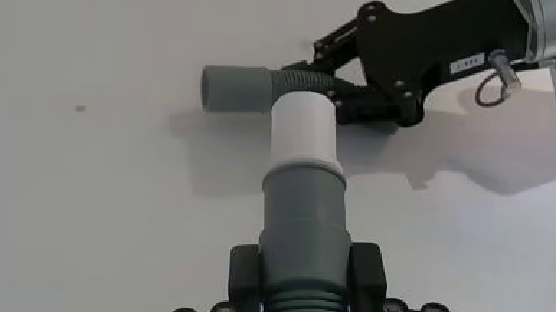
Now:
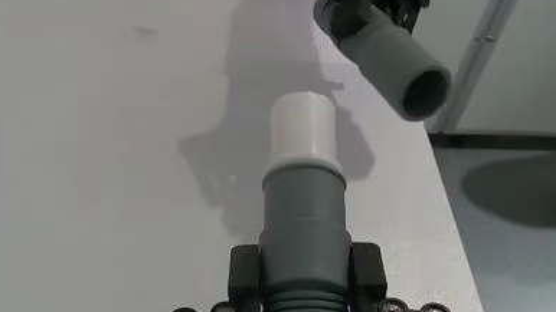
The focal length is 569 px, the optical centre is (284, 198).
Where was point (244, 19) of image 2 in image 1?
hidden
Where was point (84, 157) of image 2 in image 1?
[234, 150]
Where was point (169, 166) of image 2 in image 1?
hidden
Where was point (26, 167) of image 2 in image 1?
[182, 148]
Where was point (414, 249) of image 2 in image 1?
[548, 310]
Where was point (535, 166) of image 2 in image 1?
out of view
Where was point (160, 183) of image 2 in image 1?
hidden
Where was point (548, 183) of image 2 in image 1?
out of view
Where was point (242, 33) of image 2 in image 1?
hidden
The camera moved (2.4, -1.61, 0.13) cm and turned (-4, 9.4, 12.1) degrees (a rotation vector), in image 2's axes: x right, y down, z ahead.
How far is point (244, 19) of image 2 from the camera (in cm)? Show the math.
Same point in image 1: hidden, so can't triangulate
Depth by eye ~ 46.7 cm
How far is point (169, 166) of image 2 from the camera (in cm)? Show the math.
Same point in image 1: hidden, so can't triangulate
Depth by eye ~ 34.6 cm
